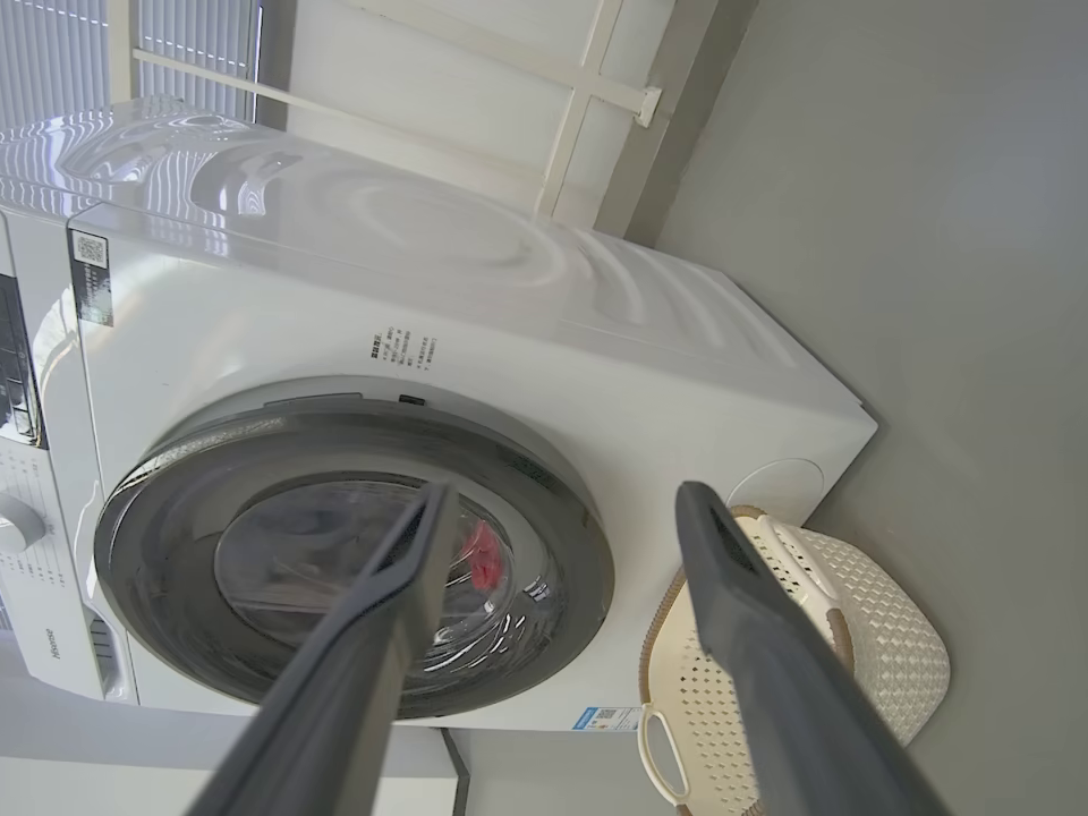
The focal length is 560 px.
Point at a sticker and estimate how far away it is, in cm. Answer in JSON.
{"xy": [406, 349], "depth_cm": 43.0}
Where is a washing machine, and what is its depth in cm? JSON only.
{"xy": [255, 332], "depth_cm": 40.9}
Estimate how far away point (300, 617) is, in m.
0.609
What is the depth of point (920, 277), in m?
0.542
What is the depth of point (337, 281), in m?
0.408
